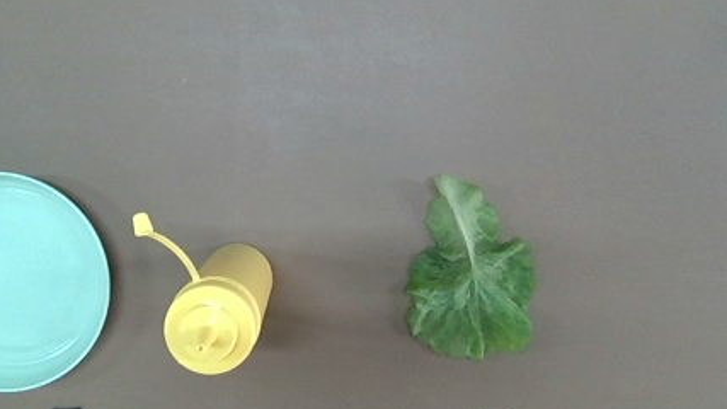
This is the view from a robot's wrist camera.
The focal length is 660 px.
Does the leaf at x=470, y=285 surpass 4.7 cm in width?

yep

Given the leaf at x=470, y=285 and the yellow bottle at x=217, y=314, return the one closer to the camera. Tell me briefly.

The yellow bottle is in front.

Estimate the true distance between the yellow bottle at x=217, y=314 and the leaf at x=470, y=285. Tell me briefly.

It's about 24.9 cm.

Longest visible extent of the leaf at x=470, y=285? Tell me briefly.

around 15.7 cm

